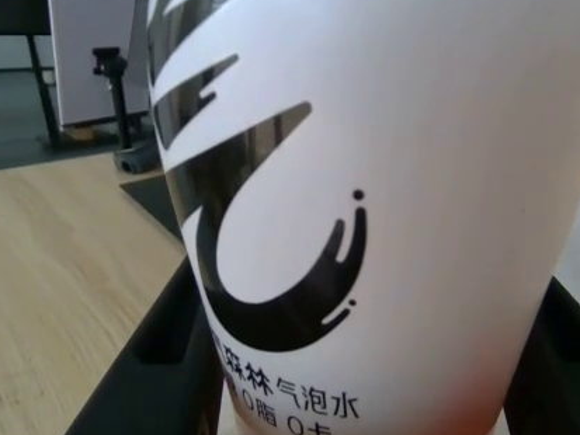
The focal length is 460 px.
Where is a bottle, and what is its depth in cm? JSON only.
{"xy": [393, 215], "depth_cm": 5.9}
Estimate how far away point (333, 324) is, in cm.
6.7
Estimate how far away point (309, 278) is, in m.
0.065
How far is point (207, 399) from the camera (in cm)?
8.3
